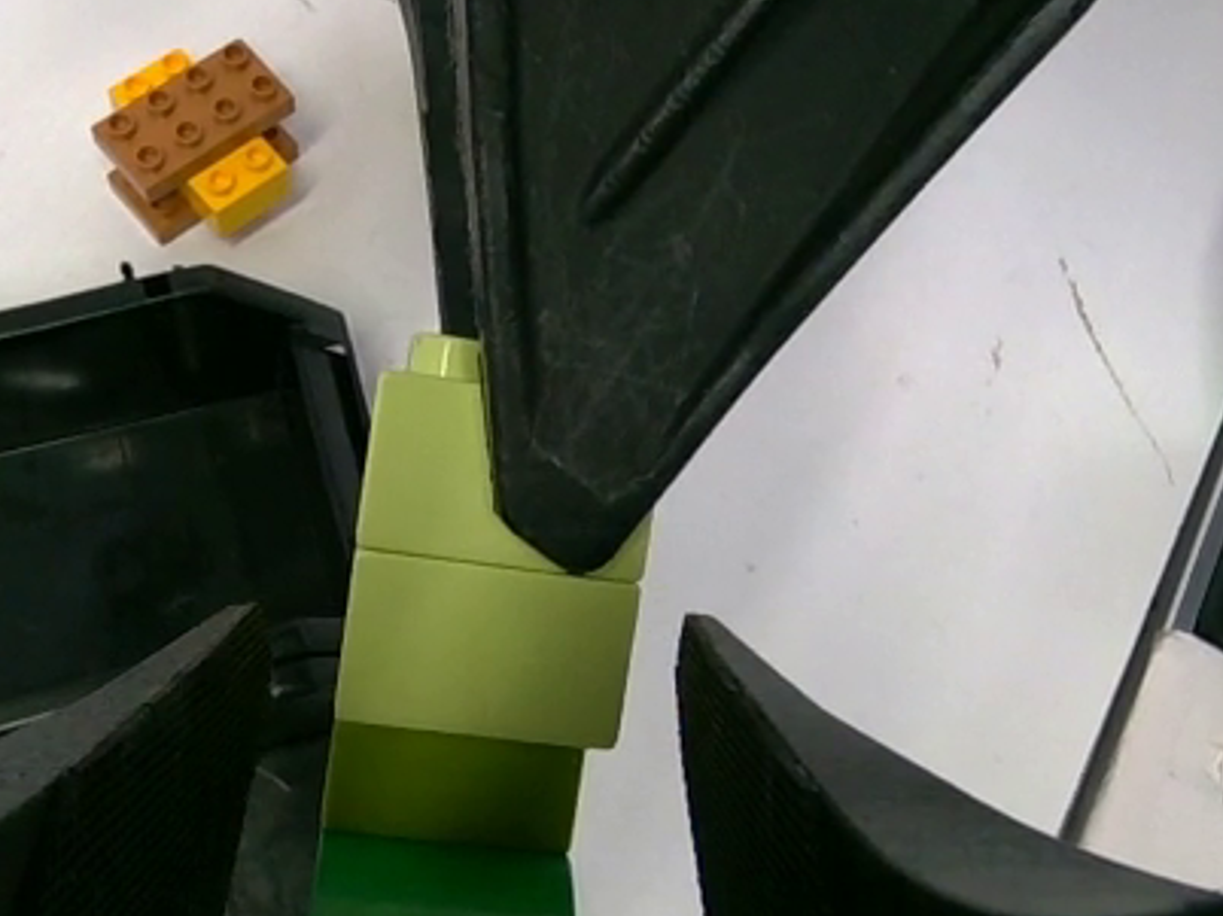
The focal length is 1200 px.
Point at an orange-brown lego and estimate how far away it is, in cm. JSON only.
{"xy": [168, 135], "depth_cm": 40.9}
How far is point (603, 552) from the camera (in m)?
0.12
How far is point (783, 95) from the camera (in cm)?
11.8
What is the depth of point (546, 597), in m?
0.13
